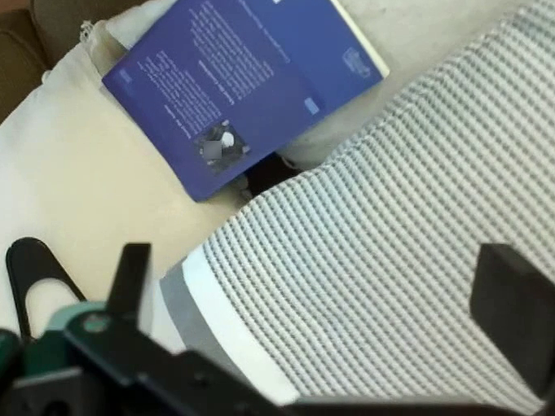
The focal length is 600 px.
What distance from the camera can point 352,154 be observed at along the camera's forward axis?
0.45 meters

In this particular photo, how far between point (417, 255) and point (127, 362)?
344mm

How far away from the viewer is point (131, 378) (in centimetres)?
9.2

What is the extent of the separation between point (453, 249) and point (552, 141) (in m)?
0.09

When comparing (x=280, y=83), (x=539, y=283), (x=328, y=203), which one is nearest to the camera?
(x=539, y=283)

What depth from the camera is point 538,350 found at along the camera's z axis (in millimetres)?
140

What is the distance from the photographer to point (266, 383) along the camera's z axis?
44.2 centimetres

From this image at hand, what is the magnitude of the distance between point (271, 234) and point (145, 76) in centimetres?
21.1

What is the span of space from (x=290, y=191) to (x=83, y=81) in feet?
0.88

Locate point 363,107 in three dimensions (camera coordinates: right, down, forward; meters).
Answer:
(0.069, -0.082, 0.500)

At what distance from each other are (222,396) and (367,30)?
1.415 feet

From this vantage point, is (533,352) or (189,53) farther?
(189,53)

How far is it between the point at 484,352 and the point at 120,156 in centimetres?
36.1

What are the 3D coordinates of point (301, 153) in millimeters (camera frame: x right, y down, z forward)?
(21, -50, 554)

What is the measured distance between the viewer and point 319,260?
1.425 feet

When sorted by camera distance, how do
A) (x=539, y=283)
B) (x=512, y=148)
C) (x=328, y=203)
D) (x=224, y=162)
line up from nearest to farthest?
1. (x=539, y=283)
2. (x=512, y=148)
3. (x=328, y=203)
4. (x=224, y=162)

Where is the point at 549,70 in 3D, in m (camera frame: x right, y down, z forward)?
(0.164, -0.084, 0.391)

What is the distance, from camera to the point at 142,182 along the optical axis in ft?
1.89

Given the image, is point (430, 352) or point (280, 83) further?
point (280, 83)

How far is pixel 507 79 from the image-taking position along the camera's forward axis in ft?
1.31

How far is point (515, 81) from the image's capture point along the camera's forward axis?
0.40 metres

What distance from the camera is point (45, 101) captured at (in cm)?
59.2

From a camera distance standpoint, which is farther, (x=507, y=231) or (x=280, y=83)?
(x=280, y=83)
